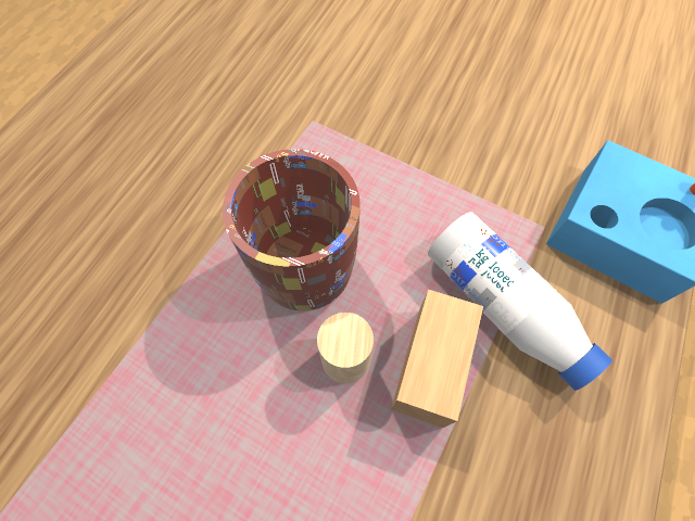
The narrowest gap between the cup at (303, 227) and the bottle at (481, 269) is 5.2 cm.
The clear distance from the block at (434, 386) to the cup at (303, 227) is 5.2 cm.
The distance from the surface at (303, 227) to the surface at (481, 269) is 13.6 cm.
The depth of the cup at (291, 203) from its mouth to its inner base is 8.4 cm.
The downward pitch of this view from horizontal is 65°.
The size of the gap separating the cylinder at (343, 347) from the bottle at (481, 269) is 7.3 cm.
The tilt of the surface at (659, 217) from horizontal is 0°.
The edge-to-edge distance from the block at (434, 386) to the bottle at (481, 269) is 0.9 cm.
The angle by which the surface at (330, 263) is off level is 90°.
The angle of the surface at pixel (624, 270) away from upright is 0°.
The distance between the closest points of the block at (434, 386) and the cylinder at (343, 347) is 2.2 cm.
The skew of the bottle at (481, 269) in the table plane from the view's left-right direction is 52°.
